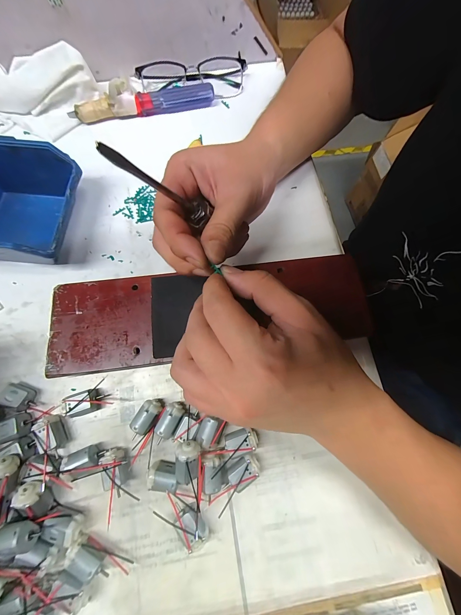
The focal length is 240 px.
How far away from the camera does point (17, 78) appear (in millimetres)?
294

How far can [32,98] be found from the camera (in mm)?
297

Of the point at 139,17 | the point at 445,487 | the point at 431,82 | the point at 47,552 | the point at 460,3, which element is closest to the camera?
the point at 445,487

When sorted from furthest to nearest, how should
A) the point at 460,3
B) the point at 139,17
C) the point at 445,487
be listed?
1. the point at 139,17
2. the point at 460,3
3. the point at 445,487

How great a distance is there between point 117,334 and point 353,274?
229mm

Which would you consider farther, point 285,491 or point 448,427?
point 448,427

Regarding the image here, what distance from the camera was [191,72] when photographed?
1.069 feet

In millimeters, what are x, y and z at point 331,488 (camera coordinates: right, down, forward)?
(86, 155, 207)

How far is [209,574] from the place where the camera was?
0.190m

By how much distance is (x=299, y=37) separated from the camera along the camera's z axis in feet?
3.608

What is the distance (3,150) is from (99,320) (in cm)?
19.2

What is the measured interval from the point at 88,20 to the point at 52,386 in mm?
401

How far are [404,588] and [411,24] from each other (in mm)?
483

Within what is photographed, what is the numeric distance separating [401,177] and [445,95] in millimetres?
82

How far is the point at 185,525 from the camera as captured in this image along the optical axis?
19.0cm

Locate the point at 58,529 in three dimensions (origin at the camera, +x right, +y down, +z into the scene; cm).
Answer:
(-13.0, 16.8, 18.3)

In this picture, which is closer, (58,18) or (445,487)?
(445,487)

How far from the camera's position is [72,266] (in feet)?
0.858

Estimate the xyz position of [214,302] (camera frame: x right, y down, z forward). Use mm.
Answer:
(-9, -3, 137)

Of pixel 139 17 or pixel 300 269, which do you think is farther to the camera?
pixel 139 17

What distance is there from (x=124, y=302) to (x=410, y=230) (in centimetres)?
38.9

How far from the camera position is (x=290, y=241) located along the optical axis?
0.273m

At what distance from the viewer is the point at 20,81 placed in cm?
29.4
